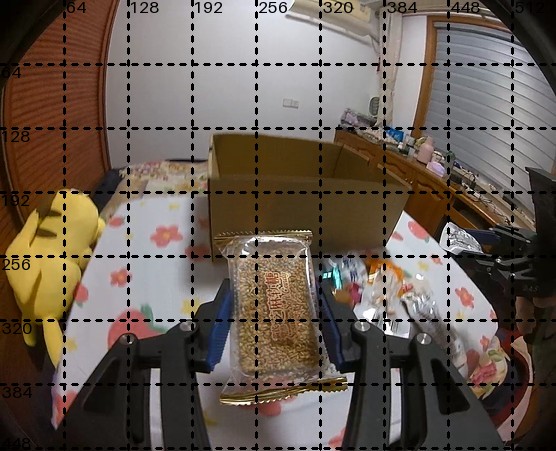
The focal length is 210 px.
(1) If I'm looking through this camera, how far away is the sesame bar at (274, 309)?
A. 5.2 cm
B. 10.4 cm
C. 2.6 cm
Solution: B.
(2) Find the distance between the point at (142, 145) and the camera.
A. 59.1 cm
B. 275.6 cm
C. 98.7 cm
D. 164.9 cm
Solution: D.
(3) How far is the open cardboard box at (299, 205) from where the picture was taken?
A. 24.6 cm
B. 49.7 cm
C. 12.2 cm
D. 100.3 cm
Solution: A.
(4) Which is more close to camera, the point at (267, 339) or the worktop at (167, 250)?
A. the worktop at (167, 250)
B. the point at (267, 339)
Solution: B.
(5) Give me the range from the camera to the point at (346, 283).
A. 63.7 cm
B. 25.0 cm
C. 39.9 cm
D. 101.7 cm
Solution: B.
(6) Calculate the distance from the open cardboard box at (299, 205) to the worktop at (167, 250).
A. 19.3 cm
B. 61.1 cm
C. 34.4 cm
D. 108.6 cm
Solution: A.
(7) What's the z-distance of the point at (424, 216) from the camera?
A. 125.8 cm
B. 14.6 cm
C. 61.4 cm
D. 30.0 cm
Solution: A.
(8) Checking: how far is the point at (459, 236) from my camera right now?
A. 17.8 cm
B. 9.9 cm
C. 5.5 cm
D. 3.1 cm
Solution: A.
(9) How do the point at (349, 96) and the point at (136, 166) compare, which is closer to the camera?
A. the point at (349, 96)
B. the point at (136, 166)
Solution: B.
